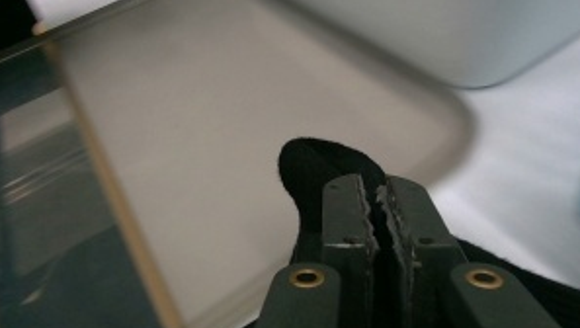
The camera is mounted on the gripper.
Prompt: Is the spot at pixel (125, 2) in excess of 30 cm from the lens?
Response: Yes

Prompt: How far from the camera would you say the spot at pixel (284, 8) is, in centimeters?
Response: Approx. 32.4 cm

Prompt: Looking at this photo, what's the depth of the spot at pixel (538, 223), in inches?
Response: Approx. 6.3 in

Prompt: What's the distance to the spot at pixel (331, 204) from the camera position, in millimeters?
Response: Approx. 90 mm

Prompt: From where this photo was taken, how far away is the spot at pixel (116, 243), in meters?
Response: Approx. 0.202 m

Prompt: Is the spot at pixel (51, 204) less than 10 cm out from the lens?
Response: No

